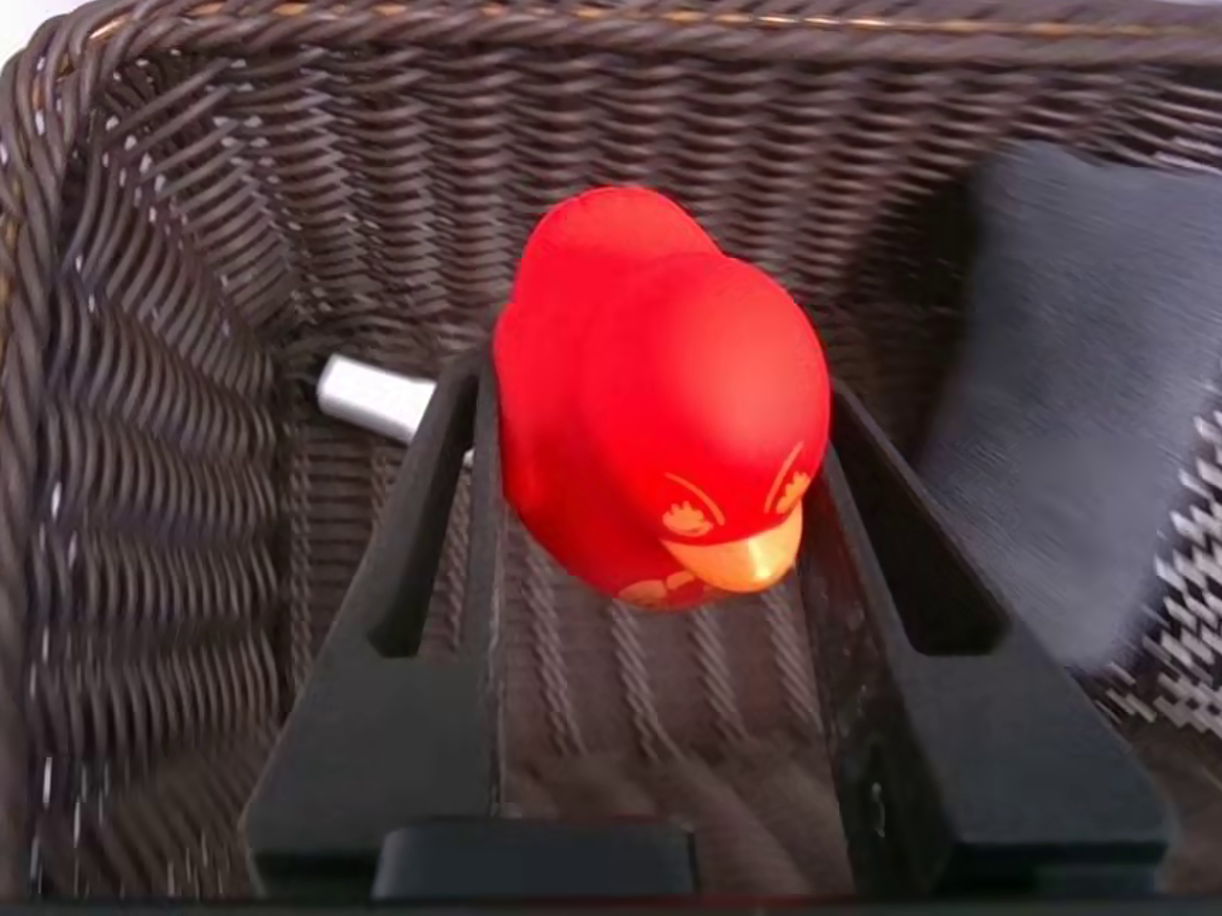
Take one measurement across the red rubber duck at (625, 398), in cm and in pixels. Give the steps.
True size ~ 3.8 cm
Edge pixels: (499, 398), (828, 398)
Size in the image = 828 - 499 = 329 px
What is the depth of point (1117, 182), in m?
0.212
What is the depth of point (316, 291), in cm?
25.5
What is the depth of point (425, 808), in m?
0.063
